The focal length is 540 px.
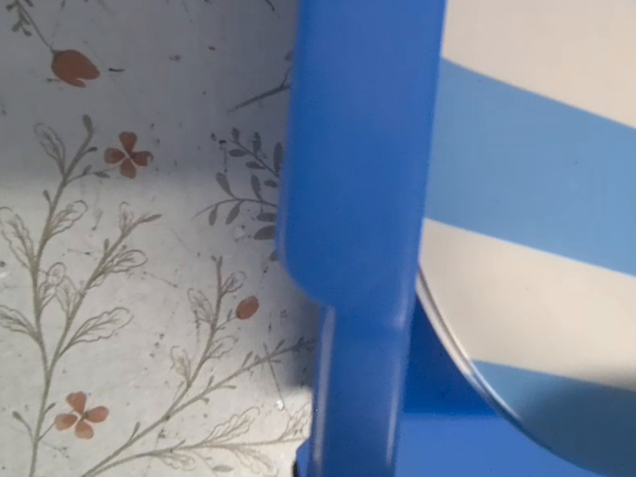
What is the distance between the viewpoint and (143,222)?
0.167 m

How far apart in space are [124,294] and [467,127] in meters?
0.111

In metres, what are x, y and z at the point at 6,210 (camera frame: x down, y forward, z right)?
(-0.008, 0.161, -0.088)

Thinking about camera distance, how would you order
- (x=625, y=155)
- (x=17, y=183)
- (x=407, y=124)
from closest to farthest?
(x=407, y=124)
(x=625, y=155)
(x=17, y=183)

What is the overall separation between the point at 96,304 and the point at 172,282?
0.023m

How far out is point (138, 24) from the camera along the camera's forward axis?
0.157m

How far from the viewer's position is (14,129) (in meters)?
0.158

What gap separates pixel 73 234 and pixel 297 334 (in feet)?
0.240

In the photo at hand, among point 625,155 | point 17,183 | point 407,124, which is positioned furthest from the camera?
point 17,183

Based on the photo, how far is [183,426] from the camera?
0.180 metres

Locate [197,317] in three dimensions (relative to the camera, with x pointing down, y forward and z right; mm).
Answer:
(22, 174, -37)

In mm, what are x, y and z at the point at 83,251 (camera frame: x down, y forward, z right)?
(3, 166, -68)

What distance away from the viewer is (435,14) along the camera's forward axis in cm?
7.1

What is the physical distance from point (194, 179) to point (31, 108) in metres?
0.048

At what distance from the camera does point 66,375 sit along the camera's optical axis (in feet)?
0.565

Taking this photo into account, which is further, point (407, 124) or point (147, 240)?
point (147, 240)

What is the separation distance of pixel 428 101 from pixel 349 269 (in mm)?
24

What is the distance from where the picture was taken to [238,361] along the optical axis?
17.9 cm

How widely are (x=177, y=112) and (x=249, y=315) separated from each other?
6.2cm

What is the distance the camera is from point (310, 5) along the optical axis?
0.230 feet

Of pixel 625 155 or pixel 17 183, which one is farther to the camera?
pixel 17 183

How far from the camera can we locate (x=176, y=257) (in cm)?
17.0

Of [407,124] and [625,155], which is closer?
[407,124]
